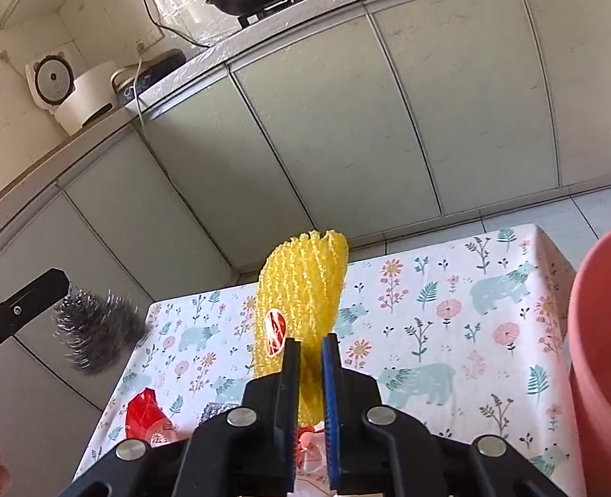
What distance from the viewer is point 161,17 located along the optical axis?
1275 millimetres

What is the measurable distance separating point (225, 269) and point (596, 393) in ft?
4.158

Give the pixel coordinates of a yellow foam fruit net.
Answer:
[299, 298]

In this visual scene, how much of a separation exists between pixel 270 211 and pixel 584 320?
1020 millimetres

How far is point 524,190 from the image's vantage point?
3.055 feet

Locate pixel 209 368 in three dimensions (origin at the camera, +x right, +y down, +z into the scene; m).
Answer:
(-0.109, 0.135, 0.382)

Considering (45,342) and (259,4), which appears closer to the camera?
(45,342)

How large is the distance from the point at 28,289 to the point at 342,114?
872 mm

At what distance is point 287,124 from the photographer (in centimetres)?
95.3

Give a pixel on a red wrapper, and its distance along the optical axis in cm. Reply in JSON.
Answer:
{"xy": [147, 415], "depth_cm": 28.2}

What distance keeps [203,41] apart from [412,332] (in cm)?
152.4

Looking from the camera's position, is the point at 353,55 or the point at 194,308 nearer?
the point at 194,308

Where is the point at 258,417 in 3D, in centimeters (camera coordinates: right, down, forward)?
(-1.1, 3.9, 7.6)

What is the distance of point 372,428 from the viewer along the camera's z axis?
2.88 inches

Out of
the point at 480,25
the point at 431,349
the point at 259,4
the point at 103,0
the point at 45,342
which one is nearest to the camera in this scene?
the point at 431,349

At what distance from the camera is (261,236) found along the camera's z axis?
1.230 m

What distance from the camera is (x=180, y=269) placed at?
3.629 ft

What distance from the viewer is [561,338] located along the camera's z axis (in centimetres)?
22.3

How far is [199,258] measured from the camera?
1.202 m
